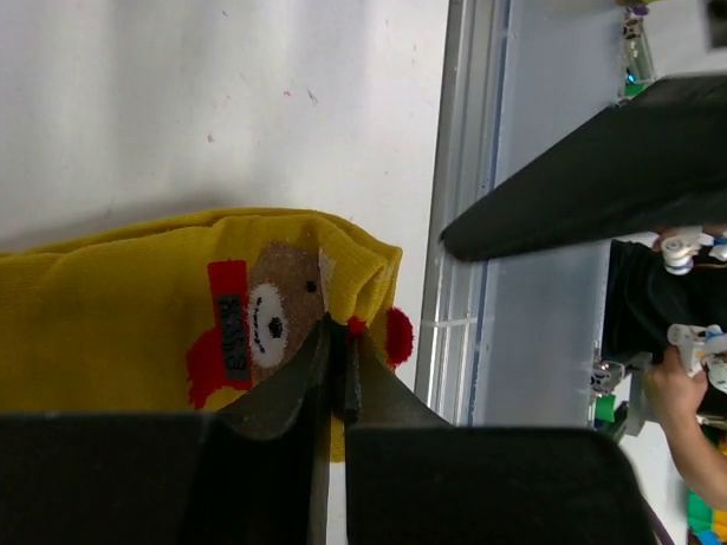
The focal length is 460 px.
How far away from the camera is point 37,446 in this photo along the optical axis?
0.033m

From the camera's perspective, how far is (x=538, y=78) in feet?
1.360

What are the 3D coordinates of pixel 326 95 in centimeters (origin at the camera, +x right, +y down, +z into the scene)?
(-1.6, -7.9, 20.7)

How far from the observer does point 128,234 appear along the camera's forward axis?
0.449 feet

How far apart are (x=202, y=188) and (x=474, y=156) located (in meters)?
0.218

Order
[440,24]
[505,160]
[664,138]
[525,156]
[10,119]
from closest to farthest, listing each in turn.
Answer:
[664,138]
[10,119]
[440,24]
[505,160]
[525,156]

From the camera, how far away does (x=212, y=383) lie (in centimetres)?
13.9

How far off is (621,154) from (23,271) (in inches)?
5.47

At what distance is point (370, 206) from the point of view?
238 millimetres

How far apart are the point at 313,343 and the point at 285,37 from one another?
0.131 meters

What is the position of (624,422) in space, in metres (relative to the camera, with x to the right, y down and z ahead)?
(0.487, 0.280, 0.852)

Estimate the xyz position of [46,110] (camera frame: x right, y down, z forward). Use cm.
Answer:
(-8.5, -4.3, 12.2)

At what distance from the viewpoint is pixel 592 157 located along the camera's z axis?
0.317 ft

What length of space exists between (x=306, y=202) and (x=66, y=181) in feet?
0.310

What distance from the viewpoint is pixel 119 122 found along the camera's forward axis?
5.41 inches

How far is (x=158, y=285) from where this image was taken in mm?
130

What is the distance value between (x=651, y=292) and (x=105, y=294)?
3.755 ft

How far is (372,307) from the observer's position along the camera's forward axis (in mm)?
137

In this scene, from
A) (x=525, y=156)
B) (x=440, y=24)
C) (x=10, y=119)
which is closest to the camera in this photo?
(x=10, y=119)

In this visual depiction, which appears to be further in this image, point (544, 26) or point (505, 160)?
point (544, 26)

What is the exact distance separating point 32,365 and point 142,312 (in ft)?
0.094

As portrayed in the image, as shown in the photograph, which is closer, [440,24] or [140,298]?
[140,298]

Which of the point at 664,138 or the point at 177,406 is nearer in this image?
the point at 664,138
